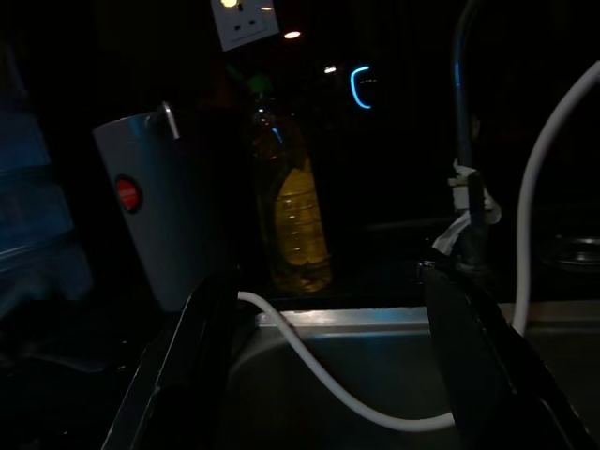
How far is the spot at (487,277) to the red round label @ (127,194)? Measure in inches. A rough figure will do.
~16 in.
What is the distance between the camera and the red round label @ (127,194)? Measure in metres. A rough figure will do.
~0.44 m.
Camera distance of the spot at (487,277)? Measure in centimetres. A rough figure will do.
~40 cm.
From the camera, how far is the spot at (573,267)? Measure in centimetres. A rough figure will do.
~38 cm.
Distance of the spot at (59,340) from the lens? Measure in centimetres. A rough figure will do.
~47 cm.
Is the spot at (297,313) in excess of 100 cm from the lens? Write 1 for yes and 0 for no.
0
